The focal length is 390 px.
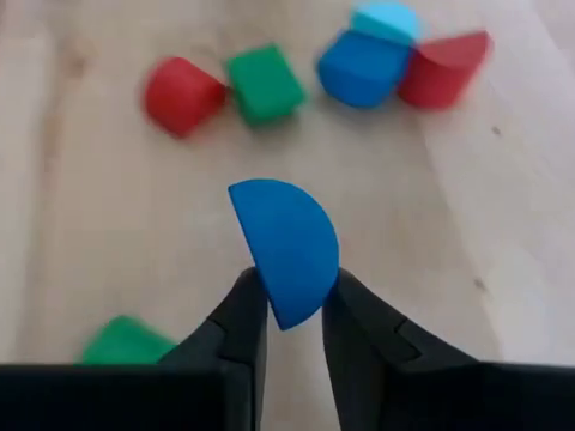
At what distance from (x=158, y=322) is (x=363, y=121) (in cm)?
13.5

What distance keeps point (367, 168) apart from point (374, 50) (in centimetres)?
5.6

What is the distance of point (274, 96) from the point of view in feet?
0.59

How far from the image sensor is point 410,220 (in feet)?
0.58

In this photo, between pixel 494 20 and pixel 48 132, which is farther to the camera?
pixel 494 20

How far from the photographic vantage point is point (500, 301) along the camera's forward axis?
0.533 feet

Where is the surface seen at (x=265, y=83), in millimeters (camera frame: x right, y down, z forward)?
(-11, -62, 181)

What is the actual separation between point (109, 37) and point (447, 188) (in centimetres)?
20.0

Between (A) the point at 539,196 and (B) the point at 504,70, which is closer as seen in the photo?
(A) the point at 539,196

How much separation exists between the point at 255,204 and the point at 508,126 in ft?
0.53

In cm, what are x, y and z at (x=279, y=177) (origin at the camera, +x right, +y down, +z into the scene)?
(-0.4, -1.8, 18.1)

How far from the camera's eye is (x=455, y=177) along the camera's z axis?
186mm

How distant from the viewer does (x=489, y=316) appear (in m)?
0.16

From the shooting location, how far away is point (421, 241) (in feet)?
0.56

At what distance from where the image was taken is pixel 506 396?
37 millimetres

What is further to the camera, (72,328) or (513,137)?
(513,137)

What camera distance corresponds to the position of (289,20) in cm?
22.7

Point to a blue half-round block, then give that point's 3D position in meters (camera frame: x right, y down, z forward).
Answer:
[284,249], at (-0.001, 0.008, 0.095)
